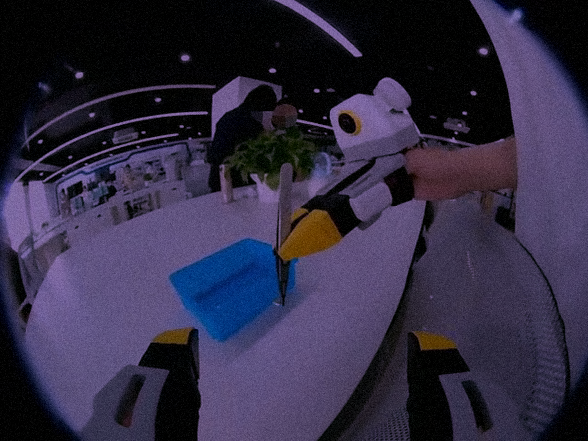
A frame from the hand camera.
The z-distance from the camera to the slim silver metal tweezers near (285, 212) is 6.0 inches.
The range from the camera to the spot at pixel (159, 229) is 22.3 inches.
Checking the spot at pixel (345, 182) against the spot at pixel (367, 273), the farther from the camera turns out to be the spot at pixel (367, 273).
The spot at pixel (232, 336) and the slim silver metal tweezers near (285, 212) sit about 6.8 inches from each other.
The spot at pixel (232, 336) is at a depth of 8.3 inches.
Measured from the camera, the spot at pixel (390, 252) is 16.1 inches away.
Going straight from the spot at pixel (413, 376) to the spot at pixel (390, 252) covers 14.9 inches.
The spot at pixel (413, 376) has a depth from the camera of 2.4 inches.
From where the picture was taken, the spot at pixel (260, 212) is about 26.9 inches away.
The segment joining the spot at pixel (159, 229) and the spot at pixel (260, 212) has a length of 15.6 inches.
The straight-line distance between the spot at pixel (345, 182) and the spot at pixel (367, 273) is 8.3 inches.
